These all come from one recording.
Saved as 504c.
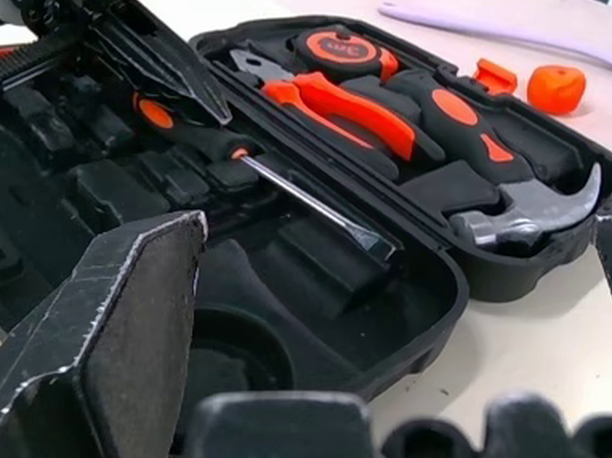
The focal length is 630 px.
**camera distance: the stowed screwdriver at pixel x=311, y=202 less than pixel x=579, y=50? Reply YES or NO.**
YES

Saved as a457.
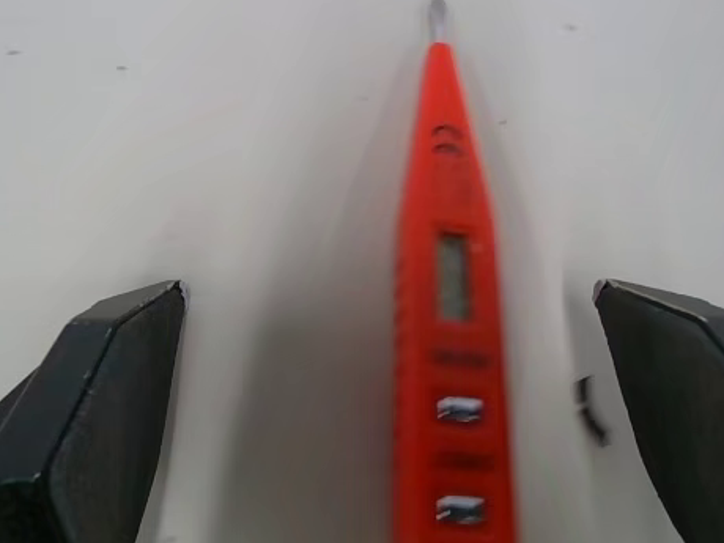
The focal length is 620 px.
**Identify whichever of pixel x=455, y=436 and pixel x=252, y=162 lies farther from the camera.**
Seen from the camera, of pixel x=455, y=436 and pixel x=252, y=162 the further one is pixel x=252, y=162.

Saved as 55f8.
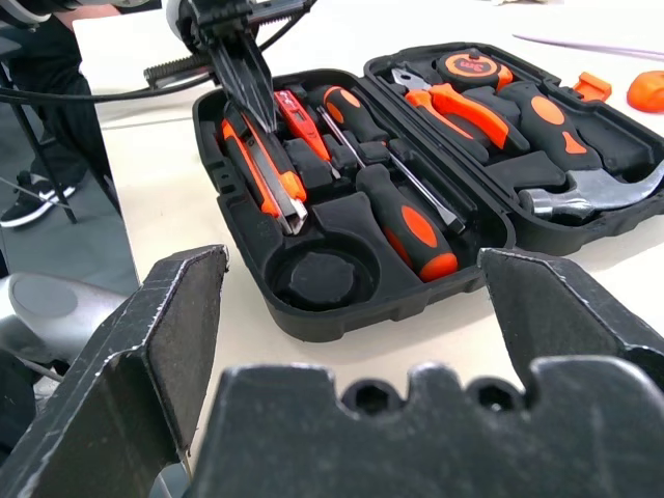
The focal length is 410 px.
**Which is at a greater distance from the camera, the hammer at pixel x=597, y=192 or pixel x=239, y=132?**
Checking the hammer at pixel x=597, y=192 against pixel x=239, y=132, the farther from the camera turns out to be pixel x=239, y=132.

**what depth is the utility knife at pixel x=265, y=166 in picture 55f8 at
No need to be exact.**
The camera depth at the utility knife at pixel x=265, y=166 in picture 55f8 is 11 in.

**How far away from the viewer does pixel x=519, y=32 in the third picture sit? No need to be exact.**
The z-distance from the camera to pixel x=519, y=32 in the third picture is 18 in.

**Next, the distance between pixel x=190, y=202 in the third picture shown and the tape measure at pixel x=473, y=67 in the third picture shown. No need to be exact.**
The vector from pixel x=190, y=202 in the third picture shown to the tape measure at pixel x=473, y=67 in the third picture shown has a length of 10 in.

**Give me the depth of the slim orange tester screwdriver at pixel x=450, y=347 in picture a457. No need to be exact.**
The slim orange tester screwdriver at pixel x=450, y=347 in picture a457 has a depth from the camera of 3 in.

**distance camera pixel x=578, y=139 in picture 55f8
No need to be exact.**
Pixel x=578, y=139 in picture 55f8 lies at roughly 11 in from the camera.

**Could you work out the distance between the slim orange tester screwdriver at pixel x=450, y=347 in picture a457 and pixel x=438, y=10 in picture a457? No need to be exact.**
Between the slim orange tester screwdriver at pixel x=450, y=347 in picture a457 and pixel x=438, y=10 in picture a457, the distance is 3 in.

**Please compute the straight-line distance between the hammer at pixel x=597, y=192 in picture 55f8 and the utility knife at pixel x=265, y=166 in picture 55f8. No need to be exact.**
The real-world distance between the hammer at pixel x=597, y=192 in picture 55f8 and the utility knife at pixel x=265, y=166 in picture 55f8 is approximately 8 in.

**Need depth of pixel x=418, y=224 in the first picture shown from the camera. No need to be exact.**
The range from the camera to pixel x=418, y=224 in the first picture shown is 10 in.

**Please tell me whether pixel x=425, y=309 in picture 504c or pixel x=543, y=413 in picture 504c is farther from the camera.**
Comparing pixel x=425, y=309 in picture 504c with pixel x=543, y=413 in picture 504c, the object at greater depth is pixel x=425, y=309 in picture 504c.

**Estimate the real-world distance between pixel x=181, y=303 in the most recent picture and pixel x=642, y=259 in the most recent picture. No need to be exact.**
From pixel x=181, y=303 in the most recent picture to pixel x=642, y=259 in the most recent picture it is 11 in.

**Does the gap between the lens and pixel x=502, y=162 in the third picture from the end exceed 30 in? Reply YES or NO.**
NO

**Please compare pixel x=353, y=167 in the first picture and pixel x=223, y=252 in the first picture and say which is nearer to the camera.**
Comparing pixel x=353, y=167 in the first picture with pixel x=223, y=252 in the first picture, the nearer to the camera is pixel x=223, y=252 in the first picture.

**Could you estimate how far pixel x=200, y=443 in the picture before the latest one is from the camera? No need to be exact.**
Relative to the camera, pixel x=200, y=443 in the picture before the latest one sits at a depth of 4 in.

